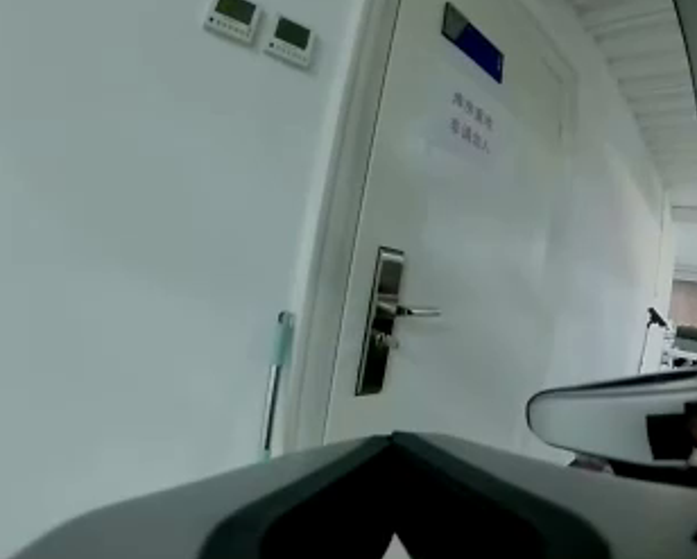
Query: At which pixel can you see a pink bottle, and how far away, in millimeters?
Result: No pink bottle in view
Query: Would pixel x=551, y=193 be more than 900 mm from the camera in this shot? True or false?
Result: True
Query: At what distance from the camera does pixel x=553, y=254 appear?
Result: 1241 mm
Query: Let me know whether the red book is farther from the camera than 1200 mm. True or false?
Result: No red book in view
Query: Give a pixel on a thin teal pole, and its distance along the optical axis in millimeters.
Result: x=277, y=370, 619 mm
